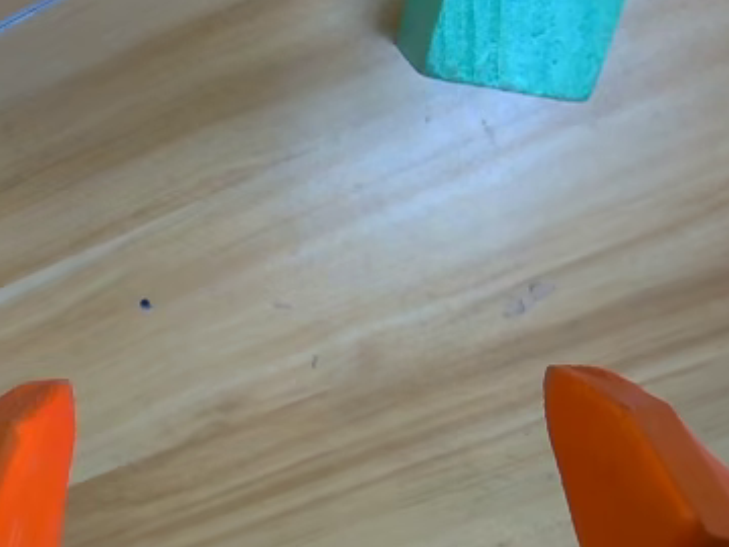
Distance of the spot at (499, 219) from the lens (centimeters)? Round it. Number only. 25
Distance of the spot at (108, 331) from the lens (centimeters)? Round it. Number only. 25
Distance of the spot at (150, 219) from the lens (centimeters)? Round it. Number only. 24
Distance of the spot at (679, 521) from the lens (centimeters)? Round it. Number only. 10
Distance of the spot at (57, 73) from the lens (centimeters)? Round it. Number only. 22
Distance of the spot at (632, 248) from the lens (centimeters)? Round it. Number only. 26
